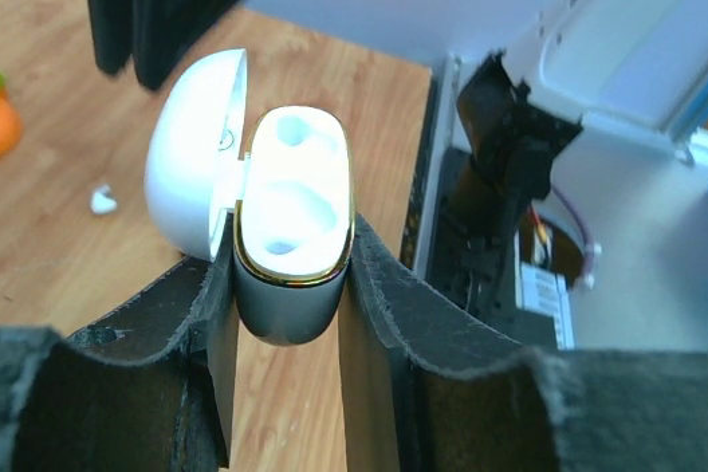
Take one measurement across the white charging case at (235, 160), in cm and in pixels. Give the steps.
Actual size ≈ 4.7 cm
Edges: (172, 90), (342, 279)
Size in the image = √((342 - 172)² + (279 - 90)²) = 254 px
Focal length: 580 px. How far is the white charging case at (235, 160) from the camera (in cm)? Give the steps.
Distance from the camera = focal length · actual size / size in the image = 580 · 4.7 / 254 = 10.7 cm
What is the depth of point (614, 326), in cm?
46.1
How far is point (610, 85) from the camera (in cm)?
70.8
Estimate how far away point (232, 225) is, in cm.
11.6
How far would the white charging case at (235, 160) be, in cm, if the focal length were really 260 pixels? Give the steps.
Distance from the camera = focal length · actual size / size in the image = 260 · 4.7 / 254 = 4.8 cm
